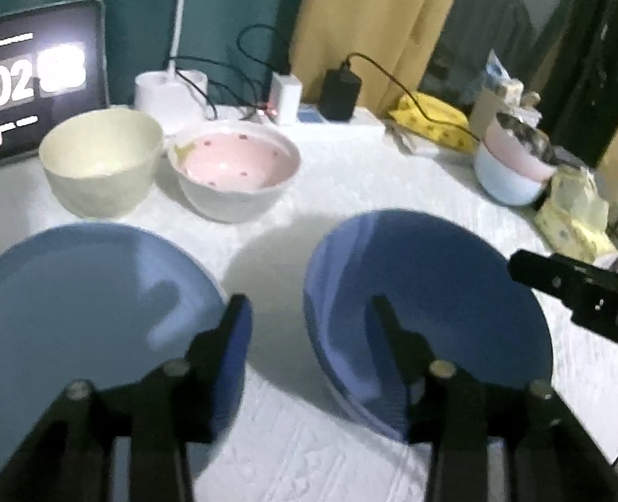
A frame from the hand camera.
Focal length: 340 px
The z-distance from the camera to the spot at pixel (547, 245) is 39.5 centimeters.
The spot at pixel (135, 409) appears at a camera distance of 6.3 centimeters.
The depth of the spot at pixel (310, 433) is 19.6 centimeters.
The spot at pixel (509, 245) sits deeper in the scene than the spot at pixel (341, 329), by 15.3 centimeters.
